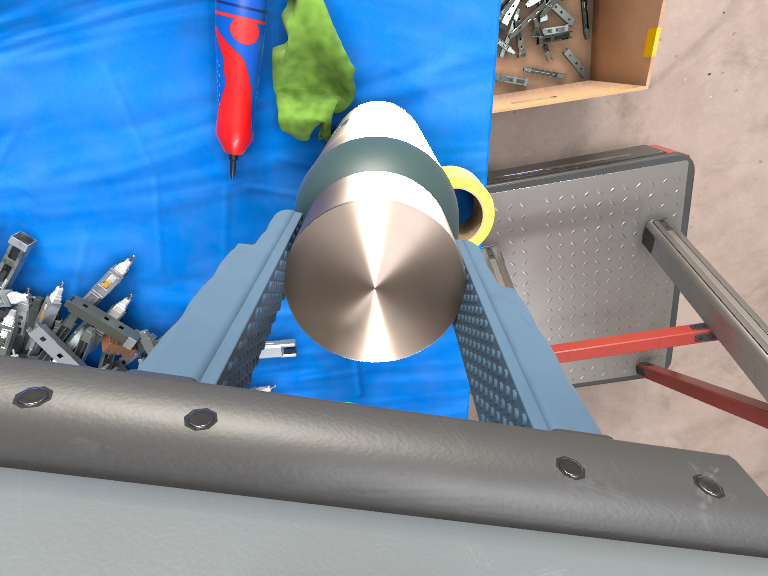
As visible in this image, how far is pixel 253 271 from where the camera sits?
0.139 metres

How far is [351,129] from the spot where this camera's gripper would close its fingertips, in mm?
97

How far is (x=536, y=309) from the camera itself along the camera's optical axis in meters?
1.148

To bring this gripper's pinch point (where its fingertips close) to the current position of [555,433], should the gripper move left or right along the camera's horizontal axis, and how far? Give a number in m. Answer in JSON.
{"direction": "right", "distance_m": 0.034}

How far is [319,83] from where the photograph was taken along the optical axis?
410 millimetres

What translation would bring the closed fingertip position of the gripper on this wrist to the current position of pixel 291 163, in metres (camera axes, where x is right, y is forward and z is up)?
(-0.085, 0.238, 0.103)

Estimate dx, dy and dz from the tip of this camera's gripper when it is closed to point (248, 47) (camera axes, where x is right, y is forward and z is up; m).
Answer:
(-0.105, 0.166, 0.177)

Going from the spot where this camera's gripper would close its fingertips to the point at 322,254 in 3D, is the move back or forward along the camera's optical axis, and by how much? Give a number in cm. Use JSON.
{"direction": "back", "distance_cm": 4.3}

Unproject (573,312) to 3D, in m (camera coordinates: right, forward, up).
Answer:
(0.470, 1.153, -0.061)

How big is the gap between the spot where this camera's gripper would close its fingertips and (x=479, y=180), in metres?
0.279

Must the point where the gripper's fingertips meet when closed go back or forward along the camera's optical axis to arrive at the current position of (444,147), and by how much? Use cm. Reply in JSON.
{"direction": "forward", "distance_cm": 23.2}

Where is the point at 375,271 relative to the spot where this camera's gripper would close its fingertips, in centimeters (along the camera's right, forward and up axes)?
(0.1, -4.0, -1.1)

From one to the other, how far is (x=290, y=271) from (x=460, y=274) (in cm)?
6.2

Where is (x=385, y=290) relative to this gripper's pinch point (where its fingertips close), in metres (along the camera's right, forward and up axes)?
(0.004, -0.036, -0.017)

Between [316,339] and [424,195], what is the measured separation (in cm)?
7.1

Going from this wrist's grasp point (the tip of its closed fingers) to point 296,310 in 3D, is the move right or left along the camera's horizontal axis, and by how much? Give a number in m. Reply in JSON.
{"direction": "left", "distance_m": 0.029}

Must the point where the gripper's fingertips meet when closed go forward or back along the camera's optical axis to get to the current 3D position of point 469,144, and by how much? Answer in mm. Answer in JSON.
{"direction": "forward", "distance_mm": 231}

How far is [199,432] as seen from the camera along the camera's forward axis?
0.222ft

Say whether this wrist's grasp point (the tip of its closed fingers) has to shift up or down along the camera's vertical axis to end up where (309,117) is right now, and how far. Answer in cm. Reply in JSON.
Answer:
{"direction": "up", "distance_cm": 13.1}

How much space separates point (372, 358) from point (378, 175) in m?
0.074
